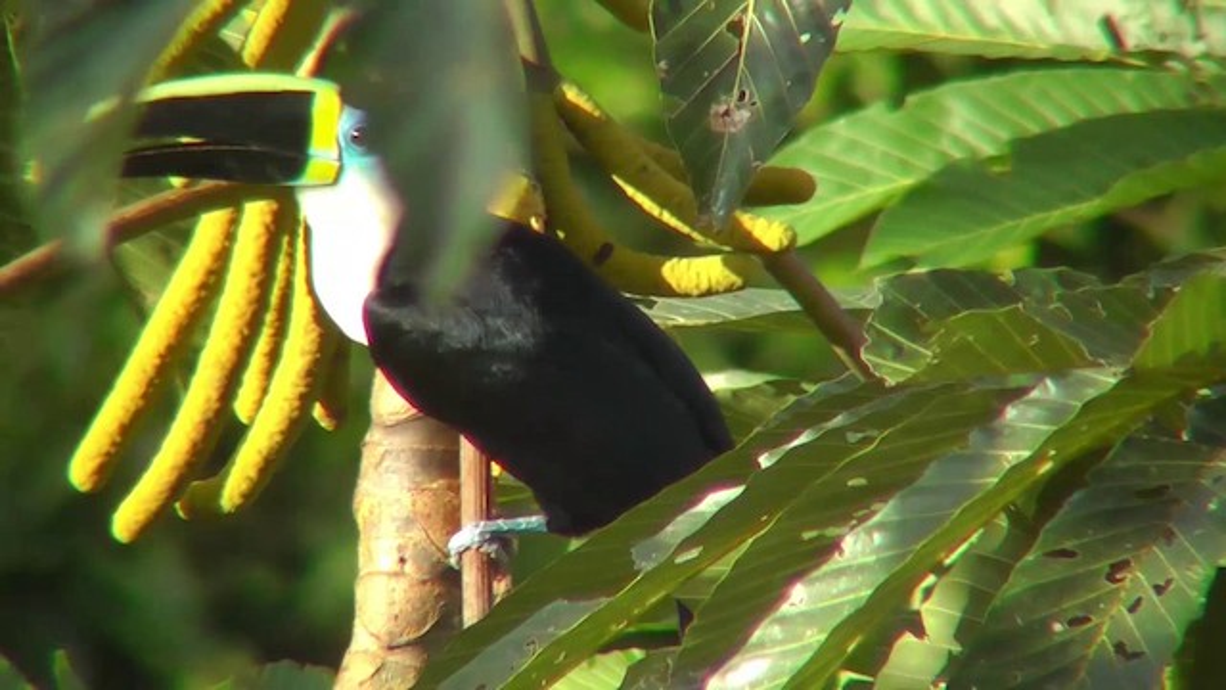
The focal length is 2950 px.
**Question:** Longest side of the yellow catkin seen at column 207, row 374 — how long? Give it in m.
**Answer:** I make the yellow catkin seen at column 207, row 374 about 0.16 meters.

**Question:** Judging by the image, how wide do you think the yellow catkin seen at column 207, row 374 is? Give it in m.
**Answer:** 0.02 meters

